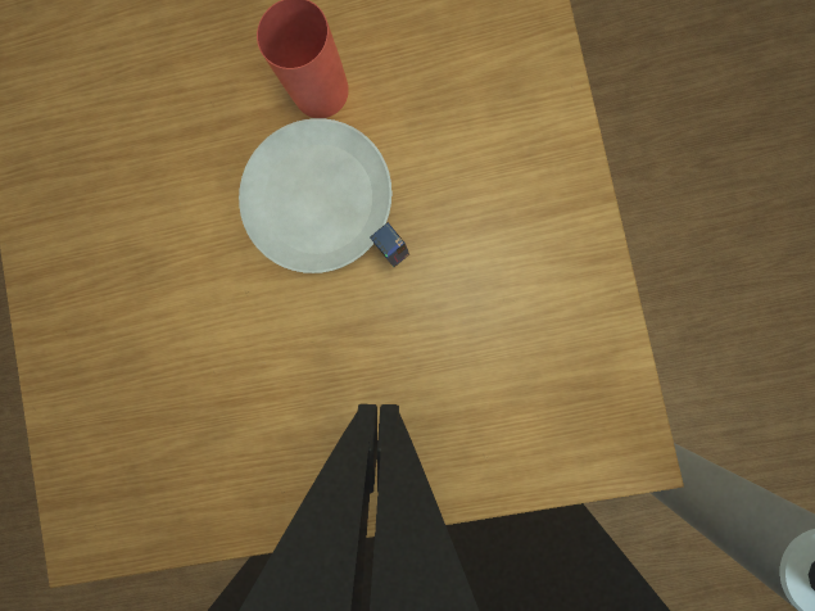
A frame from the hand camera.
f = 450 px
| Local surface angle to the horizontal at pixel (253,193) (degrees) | 34 |
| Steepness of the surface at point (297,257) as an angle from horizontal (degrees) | 32 |
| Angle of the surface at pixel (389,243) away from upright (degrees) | 89 |
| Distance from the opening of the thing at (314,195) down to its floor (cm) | 1.5 |
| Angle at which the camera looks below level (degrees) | 86 |
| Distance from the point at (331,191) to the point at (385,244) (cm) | 12.1 |
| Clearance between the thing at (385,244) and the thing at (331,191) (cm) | 0.5 |
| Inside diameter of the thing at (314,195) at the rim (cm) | 16.4 |
